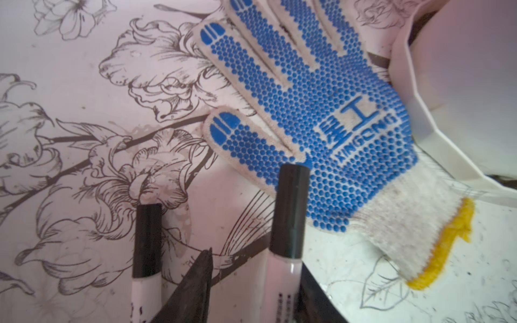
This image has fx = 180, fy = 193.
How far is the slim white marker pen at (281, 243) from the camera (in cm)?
7.3
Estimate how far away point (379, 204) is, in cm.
11.6
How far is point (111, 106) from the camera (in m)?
0.121
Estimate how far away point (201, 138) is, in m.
0.122
